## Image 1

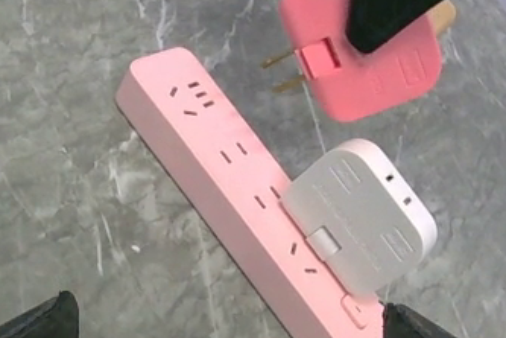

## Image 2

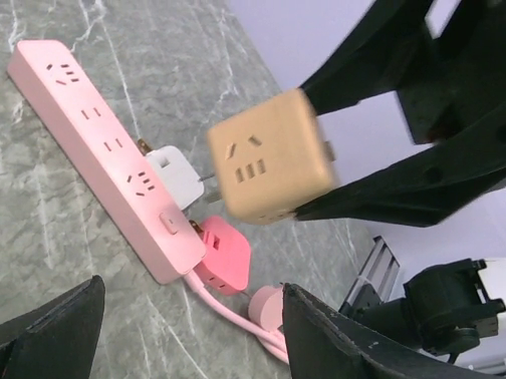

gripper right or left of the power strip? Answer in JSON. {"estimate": "right"}
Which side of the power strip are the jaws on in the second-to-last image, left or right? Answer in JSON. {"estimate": "right"}
